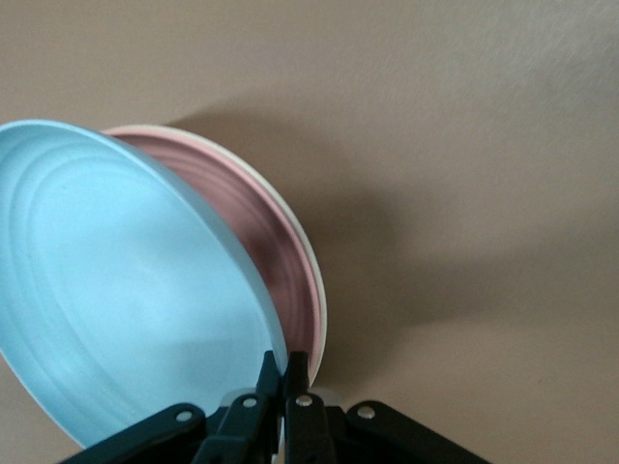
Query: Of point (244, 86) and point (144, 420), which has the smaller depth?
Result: Point (144, 420)
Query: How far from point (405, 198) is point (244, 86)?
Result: Approximately 0.106 m
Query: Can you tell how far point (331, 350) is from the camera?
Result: Approximately 0.225 m
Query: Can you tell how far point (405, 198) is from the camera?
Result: Approximately 0.197 m
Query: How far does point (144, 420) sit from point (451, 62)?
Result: Approximately 0.191 m
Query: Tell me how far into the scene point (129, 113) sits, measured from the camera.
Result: Approximately 0.221 m
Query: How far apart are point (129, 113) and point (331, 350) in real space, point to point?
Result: Approximately 0.186 m
